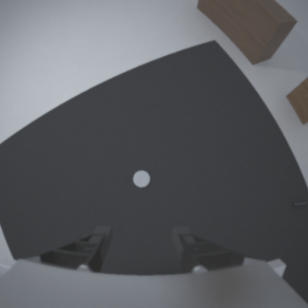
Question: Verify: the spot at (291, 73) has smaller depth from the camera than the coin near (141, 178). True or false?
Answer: false

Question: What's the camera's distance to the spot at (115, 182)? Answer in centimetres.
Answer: approx. 29.1 centimetres

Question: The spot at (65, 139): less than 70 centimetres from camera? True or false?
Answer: true

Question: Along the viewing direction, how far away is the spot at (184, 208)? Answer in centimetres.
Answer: approx. 28.3 centimetres

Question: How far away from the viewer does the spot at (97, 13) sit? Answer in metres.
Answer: approx. 1.535 metres

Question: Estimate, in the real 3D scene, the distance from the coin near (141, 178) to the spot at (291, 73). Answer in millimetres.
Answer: approx. 1947 millimetres

